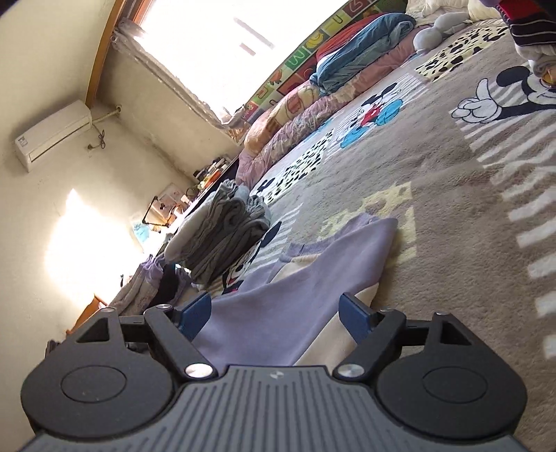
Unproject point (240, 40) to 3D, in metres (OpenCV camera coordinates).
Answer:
(-0.233, -1.329, 1.400)

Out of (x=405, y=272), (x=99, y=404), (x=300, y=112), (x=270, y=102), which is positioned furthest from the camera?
(x=270, y=102)

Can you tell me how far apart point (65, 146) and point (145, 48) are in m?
1.147

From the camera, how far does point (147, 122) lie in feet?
6.891

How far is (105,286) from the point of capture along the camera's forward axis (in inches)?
61.77

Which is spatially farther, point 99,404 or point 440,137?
point 440,137

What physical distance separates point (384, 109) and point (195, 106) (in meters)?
1.544

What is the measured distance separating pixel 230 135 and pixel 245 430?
6.769 feet

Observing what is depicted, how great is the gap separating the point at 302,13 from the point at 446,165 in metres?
1.634

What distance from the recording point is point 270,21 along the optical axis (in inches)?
49.94

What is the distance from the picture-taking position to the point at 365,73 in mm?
882

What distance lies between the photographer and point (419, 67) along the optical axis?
0.525m

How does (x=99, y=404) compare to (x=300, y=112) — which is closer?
(x=99, y=404)

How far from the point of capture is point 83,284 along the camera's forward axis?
1.468 m

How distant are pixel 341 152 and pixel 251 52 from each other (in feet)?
4.730

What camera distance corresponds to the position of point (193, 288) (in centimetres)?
64.2

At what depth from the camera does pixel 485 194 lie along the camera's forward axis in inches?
5.83

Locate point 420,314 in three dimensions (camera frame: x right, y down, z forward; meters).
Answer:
(0.092, 0.050, 0.141)

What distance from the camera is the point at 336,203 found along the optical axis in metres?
0.362

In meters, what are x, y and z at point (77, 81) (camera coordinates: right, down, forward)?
(-1.877, -1.454, 1.591)

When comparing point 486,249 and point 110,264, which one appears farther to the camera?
point 110,264

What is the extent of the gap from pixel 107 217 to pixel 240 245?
1.751 meters

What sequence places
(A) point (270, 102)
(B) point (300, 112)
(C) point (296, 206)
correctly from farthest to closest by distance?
(A) point (270, 102)
(B) point (300, 112)
(C) point (296, 206)
